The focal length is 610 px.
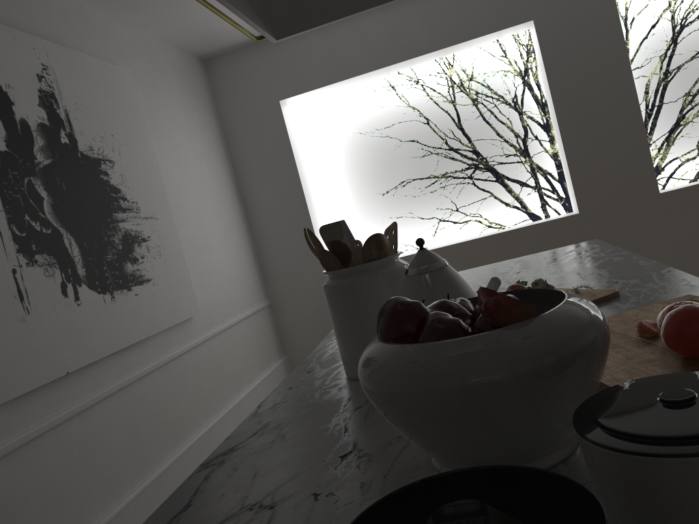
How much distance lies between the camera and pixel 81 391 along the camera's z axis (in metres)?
2.27

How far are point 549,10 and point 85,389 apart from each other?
340 cm

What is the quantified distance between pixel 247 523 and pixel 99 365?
1.96 metres

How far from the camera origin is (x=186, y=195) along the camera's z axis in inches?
138

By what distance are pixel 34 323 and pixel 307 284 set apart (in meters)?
2.37

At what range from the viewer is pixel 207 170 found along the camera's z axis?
12.7ft

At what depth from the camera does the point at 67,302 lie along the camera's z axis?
2.25 m

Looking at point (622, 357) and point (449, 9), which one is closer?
point (622, 357)

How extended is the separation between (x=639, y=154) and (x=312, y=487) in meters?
3.73

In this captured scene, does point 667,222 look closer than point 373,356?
No

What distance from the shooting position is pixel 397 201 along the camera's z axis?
4.53 metres

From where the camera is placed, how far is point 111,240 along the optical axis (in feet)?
8.58

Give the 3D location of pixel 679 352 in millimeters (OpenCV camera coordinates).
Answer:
(387, 106, 710)

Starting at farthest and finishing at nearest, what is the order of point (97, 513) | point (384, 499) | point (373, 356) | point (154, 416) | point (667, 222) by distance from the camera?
point (667, 222) → point (154, 416) → point (97, 513) → point (373, 356) → point (384, 499)

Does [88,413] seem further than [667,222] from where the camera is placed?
No

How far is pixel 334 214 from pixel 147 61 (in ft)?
5.78

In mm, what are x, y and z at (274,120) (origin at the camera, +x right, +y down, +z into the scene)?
(-521, -987, 4218)

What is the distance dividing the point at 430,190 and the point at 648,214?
1.46 meters

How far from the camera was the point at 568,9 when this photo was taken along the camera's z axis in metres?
3.78

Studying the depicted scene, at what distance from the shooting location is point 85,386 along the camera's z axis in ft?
7.54

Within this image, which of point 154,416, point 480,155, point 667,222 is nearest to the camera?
point 154,416

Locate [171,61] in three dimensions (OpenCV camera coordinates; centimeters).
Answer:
(-110, -124, 375)

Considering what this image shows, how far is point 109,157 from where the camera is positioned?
275 centimetres
